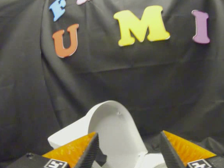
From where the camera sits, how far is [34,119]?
1069mm

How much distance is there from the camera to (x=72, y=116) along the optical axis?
4.246 ft

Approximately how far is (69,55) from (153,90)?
0.835 metres

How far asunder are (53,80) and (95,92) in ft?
1.686

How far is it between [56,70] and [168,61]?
1.014 metres

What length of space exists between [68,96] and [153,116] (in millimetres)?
860

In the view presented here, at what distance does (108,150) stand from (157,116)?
70.8 centimetres

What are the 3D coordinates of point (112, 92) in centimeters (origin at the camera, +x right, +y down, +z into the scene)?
(0.1, 8.2, 107.4)

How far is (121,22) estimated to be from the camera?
861 millimetres

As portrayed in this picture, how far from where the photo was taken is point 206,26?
2.082 ft

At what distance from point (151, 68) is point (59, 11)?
1146 mm

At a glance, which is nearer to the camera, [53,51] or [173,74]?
[173,74]

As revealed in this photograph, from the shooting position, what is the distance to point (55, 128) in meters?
1.260

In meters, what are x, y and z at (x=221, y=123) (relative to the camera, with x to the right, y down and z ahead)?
(0.915, 0.398, 0.707)

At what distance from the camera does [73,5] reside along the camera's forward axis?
96.0 centimetres

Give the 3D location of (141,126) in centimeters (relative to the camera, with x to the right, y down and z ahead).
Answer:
(26.4, 44.9, 107.5)

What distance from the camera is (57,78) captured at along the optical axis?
119.5cm

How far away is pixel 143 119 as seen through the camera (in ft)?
3.438

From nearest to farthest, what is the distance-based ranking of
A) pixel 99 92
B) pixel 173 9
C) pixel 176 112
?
pixel 173 9
pixel 176 112
pixel 99 92

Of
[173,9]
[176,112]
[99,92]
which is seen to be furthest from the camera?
[99,92]

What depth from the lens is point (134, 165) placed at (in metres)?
0.501

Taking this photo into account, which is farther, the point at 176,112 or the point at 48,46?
the point at 48,46

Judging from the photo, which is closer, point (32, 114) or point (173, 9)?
point (173, 9)
